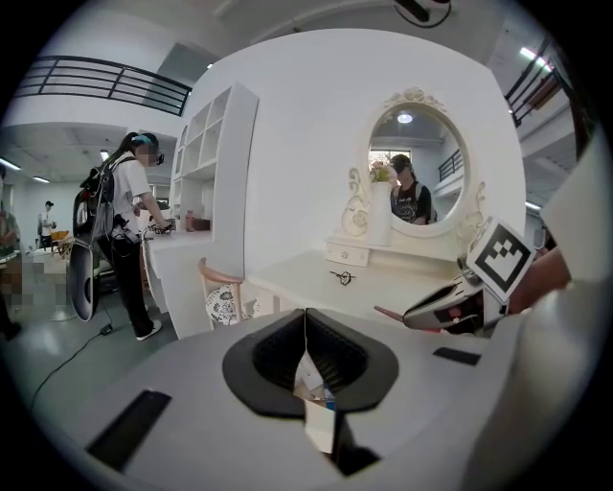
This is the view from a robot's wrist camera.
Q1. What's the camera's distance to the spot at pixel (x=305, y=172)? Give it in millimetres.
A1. 745 millimetres

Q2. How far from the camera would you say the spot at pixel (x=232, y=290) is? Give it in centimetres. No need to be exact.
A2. 85 centimetres

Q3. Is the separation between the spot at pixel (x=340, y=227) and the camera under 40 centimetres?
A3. no

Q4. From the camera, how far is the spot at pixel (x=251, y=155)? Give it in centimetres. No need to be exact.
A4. 93 centimetres

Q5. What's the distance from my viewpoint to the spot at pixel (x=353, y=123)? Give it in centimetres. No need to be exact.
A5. 58 centimetres

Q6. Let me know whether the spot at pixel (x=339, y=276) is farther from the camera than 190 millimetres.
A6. yes

